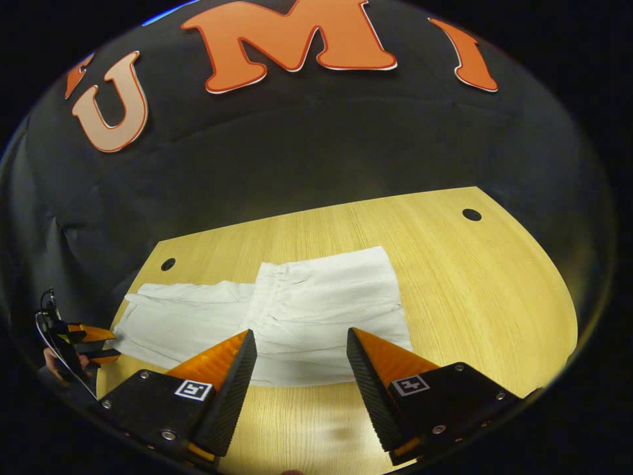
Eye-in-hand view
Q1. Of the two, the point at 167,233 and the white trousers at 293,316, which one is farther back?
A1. point at 167,233

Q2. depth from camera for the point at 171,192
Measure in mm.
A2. 449

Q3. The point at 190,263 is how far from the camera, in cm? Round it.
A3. 51

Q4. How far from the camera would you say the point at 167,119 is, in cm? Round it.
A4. 28

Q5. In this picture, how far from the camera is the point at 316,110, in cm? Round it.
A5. 34

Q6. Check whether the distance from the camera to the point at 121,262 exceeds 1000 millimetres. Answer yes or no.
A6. No

